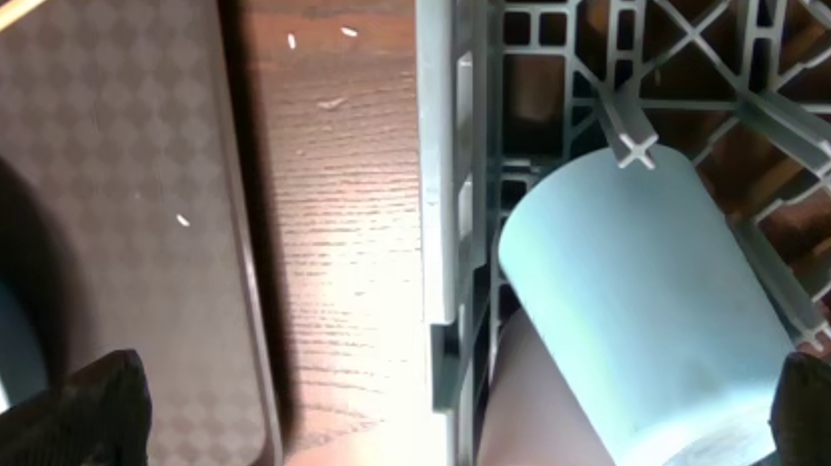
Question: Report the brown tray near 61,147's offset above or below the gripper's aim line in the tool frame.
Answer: Down: 4.4 cm

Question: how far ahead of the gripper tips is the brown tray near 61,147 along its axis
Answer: ~20.6 cm

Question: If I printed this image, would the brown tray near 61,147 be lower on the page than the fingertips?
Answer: No

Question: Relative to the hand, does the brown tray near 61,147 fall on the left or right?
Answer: Left

